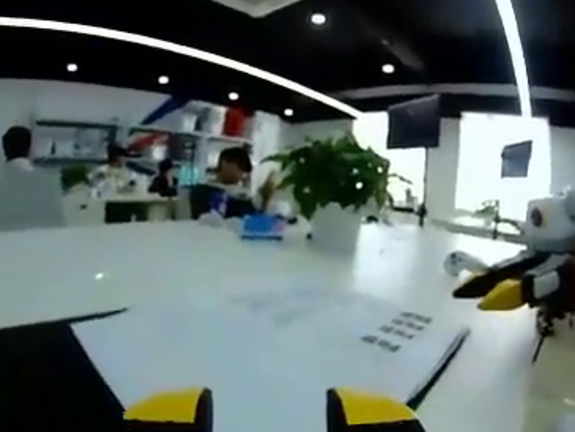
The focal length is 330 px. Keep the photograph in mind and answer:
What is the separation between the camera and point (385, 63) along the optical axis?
456.7 centimetres

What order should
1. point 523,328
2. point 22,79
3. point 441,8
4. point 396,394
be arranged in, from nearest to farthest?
point 396,394 < point 523,328 < point 441,8 < point 22,79

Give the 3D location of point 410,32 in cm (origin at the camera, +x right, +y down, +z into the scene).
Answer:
(153.5, -229.3, 348.3)

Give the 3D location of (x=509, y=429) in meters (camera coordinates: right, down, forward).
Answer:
(0.180, 0.159, 0.178)

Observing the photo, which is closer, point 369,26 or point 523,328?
point 523,328

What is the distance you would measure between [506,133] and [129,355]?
5.845 m

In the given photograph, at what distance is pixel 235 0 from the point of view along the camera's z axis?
94.60 inches

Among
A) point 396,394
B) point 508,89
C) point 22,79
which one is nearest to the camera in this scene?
point 396,394

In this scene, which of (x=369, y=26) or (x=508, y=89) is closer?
(x=369, y=26)

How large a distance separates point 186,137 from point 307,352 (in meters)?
5.295

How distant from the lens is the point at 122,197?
3.005 m

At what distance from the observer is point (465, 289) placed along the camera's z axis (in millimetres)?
330

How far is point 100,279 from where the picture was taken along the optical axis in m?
0.453

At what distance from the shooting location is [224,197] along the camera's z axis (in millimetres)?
1307

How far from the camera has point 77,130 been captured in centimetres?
421.9

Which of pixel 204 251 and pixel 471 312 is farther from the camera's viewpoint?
pixel 204 251

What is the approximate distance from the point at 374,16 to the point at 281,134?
391.7 centimetres

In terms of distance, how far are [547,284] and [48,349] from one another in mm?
492

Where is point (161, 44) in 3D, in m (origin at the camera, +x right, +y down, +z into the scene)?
(-1.487, -2.145, 3.511)

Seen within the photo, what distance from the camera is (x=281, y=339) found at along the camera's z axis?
317 millimetres

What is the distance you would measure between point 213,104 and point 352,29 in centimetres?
317.6

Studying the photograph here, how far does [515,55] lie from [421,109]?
2.010 meters

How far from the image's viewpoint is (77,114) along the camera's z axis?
420.5 cm
